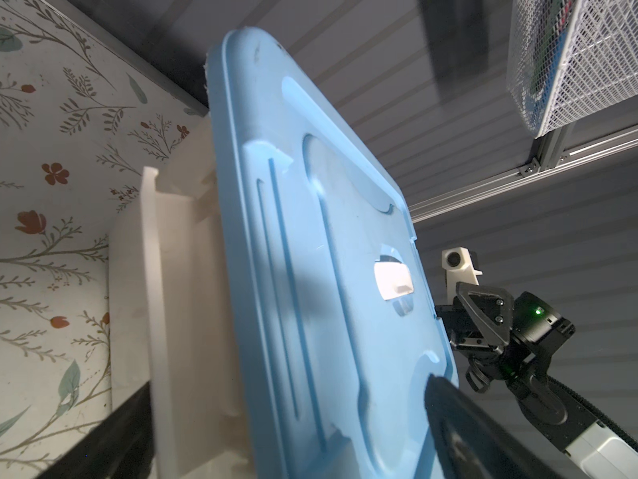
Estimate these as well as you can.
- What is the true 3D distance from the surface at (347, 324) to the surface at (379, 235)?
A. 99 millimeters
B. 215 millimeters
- A. 99 millimeters
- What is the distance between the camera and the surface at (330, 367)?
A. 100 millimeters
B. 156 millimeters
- A. 100 millimeters
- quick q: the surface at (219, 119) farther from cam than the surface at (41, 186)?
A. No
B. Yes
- A. No
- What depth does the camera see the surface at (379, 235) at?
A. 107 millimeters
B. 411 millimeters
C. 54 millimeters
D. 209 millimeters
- D. 209 millimeters
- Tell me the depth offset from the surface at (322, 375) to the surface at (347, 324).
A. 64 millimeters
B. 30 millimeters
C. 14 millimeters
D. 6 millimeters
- B. 30 millimeters
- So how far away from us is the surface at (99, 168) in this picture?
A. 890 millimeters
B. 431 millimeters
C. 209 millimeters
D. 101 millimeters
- C. 209 millimeters
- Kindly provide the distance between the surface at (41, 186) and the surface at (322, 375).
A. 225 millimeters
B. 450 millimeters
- A. 225 millimeters
